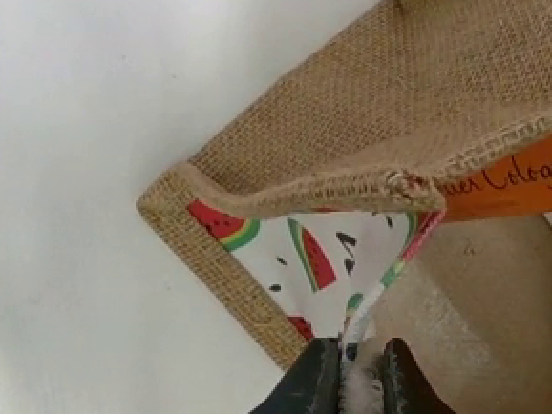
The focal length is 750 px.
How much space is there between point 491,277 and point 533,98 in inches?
5.97

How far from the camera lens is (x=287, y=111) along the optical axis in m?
0.256

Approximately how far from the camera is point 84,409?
0.807 feet

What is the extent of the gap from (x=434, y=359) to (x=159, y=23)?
0.161 m

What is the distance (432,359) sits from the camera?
0.942 feet

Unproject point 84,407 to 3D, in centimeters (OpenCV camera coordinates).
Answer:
(-6.2, 6.6, 24.6)

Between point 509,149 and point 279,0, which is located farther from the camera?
point 279,0

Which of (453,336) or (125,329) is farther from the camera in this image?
(453,336)

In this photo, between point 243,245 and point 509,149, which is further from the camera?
point 243,245

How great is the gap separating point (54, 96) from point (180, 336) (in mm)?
89

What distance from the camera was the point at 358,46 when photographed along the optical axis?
26.2 cm

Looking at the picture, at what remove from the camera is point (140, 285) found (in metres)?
0.255

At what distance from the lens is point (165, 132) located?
10.34 inches

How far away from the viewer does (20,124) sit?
0.812ft

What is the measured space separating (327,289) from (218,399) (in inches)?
2.14

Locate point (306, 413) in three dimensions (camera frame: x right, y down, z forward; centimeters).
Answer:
(0.4, 2.8, 10.1)

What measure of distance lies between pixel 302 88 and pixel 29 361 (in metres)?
0.127

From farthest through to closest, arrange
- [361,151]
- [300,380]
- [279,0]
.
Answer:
1. [279,0]
2. [361,151]
3. [300,380]

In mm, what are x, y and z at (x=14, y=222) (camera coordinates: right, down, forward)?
(-82, 5, 244)

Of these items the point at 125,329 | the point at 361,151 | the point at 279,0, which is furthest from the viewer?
the point at 279,0

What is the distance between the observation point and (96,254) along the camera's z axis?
9.90 inches

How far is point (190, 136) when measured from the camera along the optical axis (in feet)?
0.871

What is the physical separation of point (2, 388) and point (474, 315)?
176 mm
